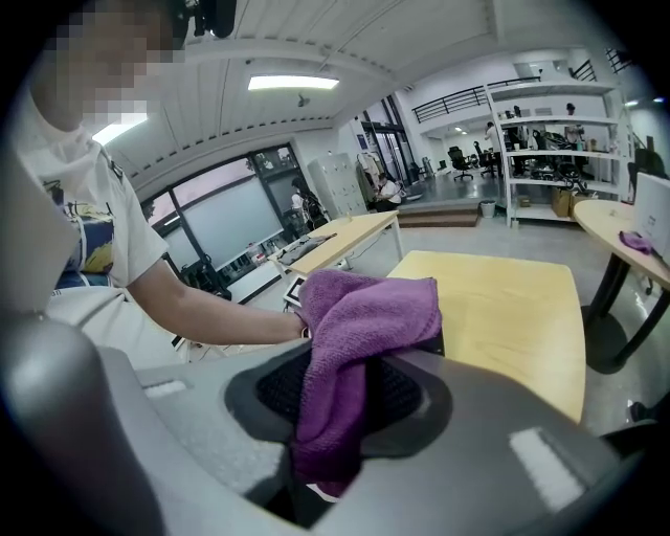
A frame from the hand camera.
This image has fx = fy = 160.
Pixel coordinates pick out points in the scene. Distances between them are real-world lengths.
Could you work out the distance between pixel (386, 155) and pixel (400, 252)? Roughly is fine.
4.9 metres
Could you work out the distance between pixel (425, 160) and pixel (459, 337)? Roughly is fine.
7.6 metres
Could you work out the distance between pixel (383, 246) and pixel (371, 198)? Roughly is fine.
2.0 metres
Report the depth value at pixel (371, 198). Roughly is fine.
3.9 metres
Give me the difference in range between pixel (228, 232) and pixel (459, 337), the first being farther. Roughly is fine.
2.3 metres
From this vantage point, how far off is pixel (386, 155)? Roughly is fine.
4.7 metres
